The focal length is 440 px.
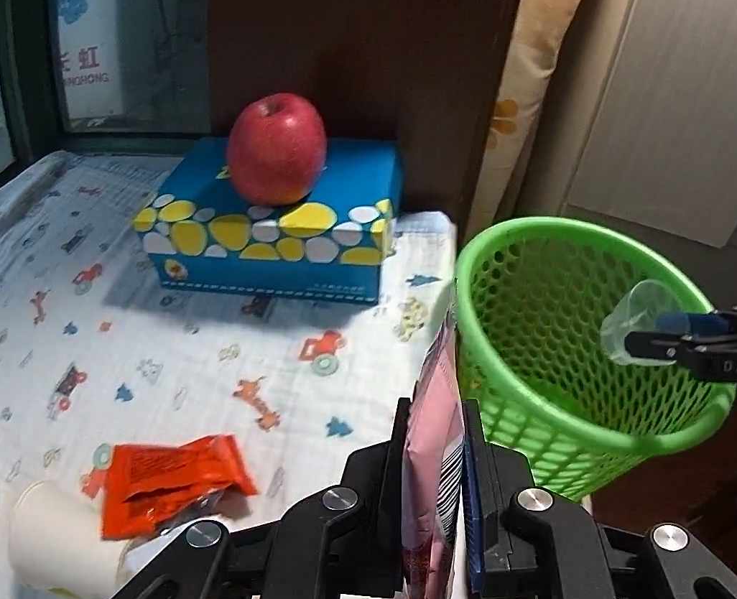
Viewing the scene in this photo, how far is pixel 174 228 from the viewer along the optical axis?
0.345m

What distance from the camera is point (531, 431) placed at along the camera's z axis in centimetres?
29.1

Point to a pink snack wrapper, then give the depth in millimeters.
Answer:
[429, 484], 71 millimeters

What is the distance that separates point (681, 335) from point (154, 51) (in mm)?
1110

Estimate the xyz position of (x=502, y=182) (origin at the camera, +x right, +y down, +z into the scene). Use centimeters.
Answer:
(25.0, -22.4, 79.5)

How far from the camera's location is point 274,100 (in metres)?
0.326

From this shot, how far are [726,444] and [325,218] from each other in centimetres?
122.4

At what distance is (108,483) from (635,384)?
0.507 metres

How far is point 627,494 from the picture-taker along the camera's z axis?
32.47 inches

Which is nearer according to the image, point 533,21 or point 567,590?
point 567,590

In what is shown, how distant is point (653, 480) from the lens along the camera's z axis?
83.4 centimetres

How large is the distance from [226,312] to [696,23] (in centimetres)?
73.1

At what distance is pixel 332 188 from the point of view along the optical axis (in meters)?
0.372

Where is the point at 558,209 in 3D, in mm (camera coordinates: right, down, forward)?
(336, -164, 729)

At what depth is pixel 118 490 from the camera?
0.734ft

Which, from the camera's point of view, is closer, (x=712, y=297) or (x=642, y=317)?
(x=642, y=317)

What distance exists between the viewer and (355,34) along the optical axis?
0.370 metres

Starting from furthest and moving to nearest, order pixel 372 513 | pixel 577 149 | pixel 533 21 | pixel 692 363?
pixel 577 149, pixel 533 21, pixel 692 363, pixel 372 513
